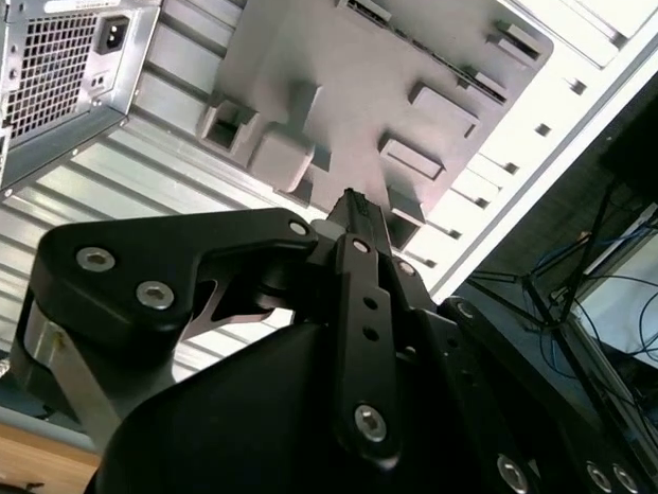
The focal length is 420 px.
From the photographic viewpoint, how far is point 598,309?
4.243ft

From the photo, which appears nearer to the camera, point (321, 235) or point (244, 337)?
point (321, 235)

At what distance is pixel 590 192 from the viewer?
122.3 cm

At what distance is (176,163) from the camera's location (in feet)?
1.243

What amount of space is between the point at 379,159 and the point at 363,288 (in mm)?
277

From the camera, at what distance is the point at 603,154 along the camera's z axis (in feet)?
3.804

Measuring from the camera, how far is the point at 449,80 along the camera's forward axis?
1.066ft

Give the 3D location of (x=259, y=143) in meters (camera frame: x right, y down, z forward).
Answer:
(-0.036, -0.054, 0.218)

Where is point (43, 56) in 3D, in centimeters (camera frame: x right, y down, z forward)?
(-15.5, -10.4, 22.4)

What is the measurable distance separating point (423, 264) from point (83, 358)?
1.265 ft

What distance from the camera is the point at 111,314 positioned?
0.229 ft

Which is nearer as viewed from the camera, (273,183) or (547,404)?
(547,404)

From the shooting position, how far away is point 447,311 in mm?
120

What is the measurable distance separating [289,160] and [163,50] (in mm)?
189

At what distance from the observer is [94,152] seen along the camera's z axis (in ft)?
1.231

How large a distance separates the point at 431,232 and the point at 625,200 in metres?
1.094

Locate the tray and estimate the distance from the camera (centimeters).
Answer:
(350, 88), 33.1 centimeters

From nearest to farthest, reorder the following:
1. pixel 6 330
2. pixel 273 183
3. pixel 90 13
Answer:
pixel 273 183, pixel 90 13, pixel 6 330
